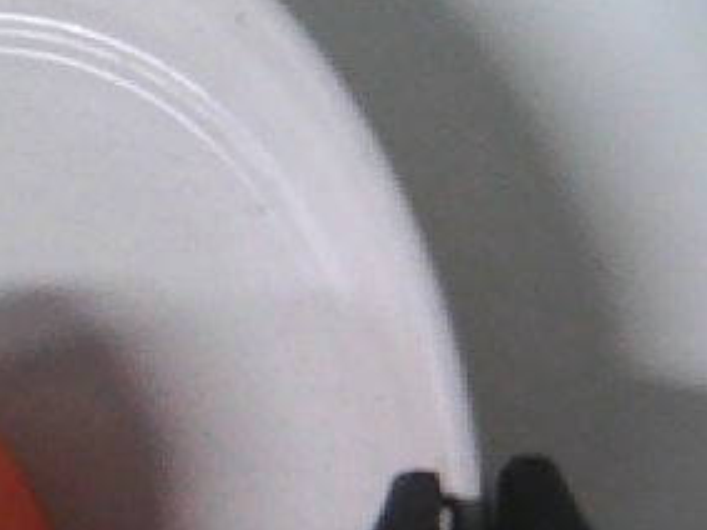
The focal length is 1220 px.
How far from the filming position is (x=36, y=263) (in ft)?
0.569

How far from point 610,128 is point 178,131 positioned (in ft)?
0.189

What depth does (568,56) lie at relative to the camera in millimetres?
155

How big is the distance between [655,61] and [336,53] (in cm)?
4.8

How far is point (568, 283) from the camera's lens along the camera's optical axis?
0.147 meters

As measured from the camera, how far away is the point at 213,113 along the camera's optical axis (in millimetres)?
164

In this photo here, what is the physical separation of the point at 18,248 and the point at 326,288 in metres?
0.048

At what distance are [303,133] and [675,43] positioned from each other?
4.8cm

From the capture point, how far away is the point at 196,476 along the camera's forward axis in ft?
0.516

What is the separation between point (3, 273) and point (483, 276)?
2.67 inches

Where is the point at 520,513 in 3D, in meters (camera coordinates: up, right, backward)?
(-0.021, 0.014, -0.102)

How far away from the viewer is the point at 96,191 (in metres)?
0.171

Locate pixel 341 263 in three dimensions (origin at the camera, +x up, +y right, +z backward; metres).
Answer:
(0.000, -0.002, -0.153)

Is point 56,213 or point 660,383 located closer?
point 660,383

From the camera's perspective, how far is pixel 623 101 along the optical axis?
0.150 meters

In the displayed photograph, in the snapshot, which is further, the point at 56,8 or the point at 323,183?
the point at 56,8

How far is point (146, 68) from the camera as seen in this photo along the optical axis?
17.0cm

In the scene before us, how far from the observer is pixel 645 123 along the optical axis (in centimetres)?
14.7

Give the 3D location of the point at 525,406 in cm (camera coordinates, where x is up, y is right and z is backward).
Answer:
(-1.7, 2.1, -14.6)

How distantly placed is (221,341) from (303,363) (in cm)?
1.2
